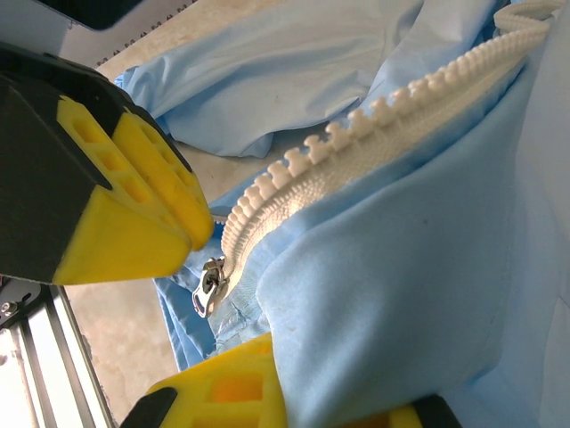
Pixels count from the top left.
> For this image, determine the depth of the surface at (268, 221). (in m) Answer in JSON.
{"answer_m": 0.063}
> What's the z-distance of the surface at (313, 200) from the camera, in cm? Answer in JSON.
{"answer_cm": 5.6}
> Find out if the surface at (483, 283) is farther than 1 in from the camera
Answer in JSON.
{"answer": true}
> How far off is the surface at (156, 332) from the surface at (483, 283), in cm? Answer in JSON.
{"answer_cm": 30.7}
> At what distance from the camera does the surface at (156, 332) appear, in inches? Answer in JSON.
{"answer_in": 12.3}
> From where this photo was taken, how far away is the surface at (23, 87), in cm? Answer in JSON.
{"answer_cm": 9.9}
